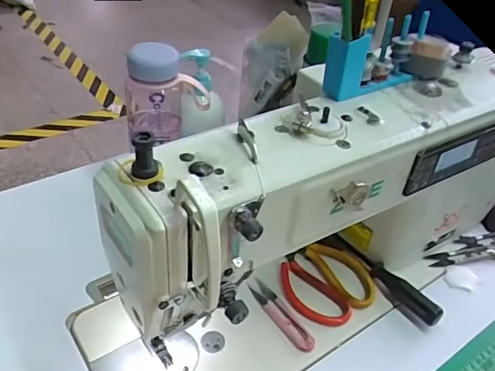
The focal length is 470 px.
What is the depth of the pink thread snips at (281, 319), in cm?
50.2
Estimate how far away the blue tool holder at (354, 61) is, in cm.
44.4
